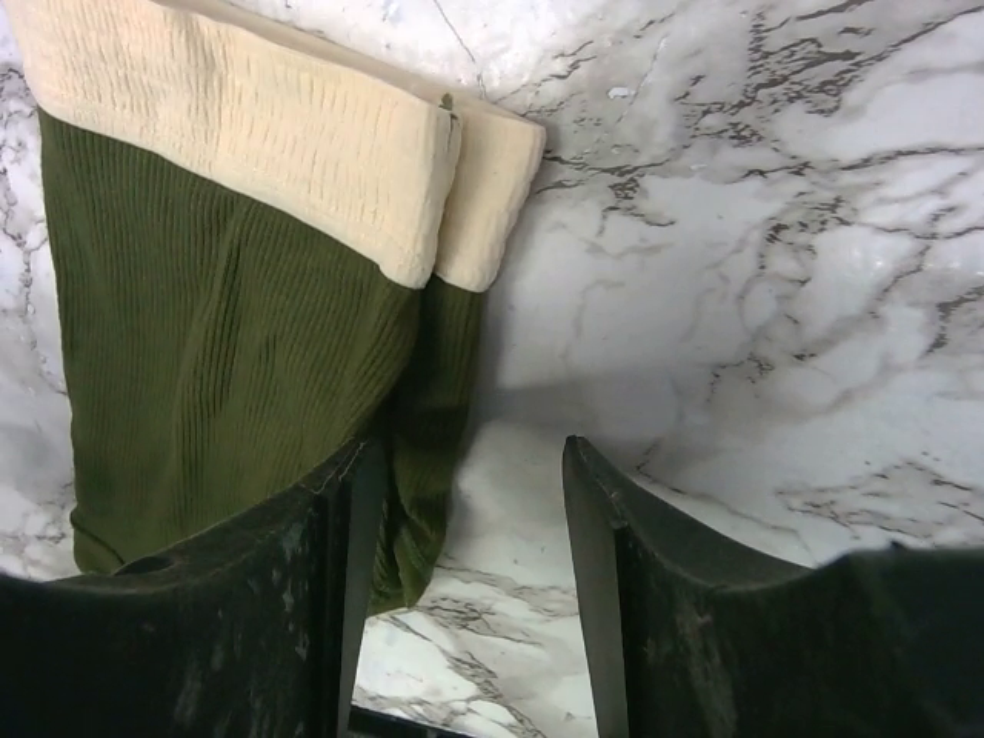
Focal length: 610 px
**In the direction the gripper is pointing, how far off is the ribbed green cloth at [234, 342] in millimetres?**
37 millimetres

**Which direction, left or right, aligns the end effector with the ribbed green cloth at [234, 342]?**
left

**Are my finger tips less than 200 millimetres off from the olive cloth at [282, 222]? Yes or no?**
yes

